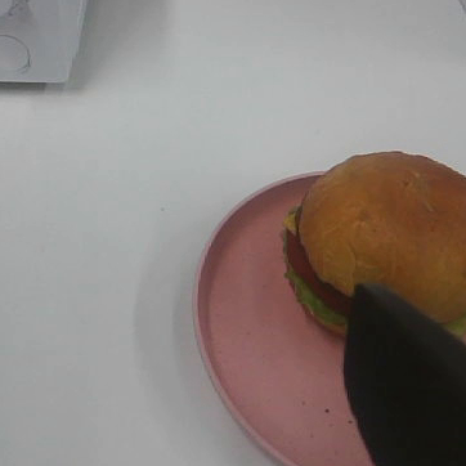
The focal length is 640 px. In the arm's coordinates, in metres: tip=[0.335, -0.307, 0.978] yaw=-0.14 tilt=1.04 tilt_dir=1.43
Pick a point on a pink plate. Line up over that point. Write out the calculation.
Pink plate: at (263, 354)
Going straight down, the gripper lands: below the picture
Gap right in the picture ≈ 0.065 m
Gap up in the picture ≈ 0.087 m
Picture right, in the arm's axes = (cos(yaw), sin(yaw)) = (cos(-0.14), sin(-0.14)) = (0.990, -0.140)
Picture up, in the arm's axes = (-sin(yaw), cos(yaw)) = (0.140, 0.990)
Move = gap right × picture right + gap up × picture up = 0.065 × (0.990, -0.140) + 0.087 × (0.140, 0.990) = (0.077, 0.077) m
New position = tip + move = (0.335, -0.307) + (0.077, 0.077) = (0.412, -0.230) m
Length of the move = √(0.077² + 0.077²) = 0.109 m
Lined up before moving (within 0.02 m)? 0.109 ≥ 0.02, so no
